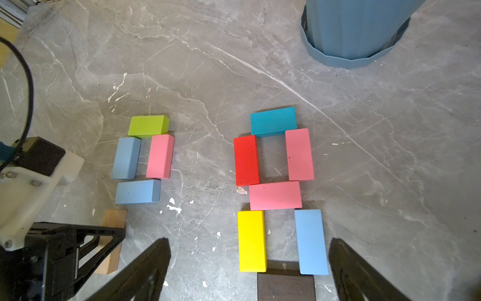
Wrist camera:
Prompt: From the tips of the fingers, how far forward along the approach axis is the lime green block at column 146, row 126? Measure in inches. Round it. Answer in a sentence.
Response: Counting only the direction the gripper points, the lime green block at column 146, row 126 is ahead of the jaw tips by 7 inches.

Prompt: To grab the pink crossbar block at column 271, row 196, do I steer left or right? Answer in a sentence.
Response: The pink crossbar block at column 271, row 196 lies to the gripper's right.

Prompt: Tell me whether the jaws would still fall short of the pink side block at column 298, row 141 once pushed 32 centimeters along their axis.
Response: no

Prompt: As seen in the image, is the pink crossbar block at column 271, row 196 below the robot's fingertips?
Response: No.

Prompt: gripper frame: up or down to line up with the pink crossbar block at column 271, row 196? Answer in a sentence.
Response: To aim directly at the pink crossbar block at column 271, row 196, the end effector must shift, in its own frame, down.

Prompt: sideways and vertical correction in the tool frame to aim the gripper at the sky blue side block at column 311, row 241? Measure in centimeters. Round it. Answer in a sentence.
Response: Aligning the claw with the sky blue side block at column 311, row 241 in the end effector's frame takes 7 centimeters right and 7 centimeters down.

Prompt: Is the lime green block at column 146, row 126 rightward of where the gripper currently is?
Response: no

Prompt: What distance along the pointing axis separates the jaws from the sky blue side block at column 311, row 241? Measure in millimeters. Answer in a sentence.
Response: The forward distance from the fingertips along the gripper's pointing direction to the sky blue side block at column 311, row 241 is 60 millimeters.

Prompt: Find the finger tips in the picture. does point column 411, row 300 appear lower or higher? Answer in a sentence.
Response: In the picture, point column 411, row 300 appears lower than the finger tips.

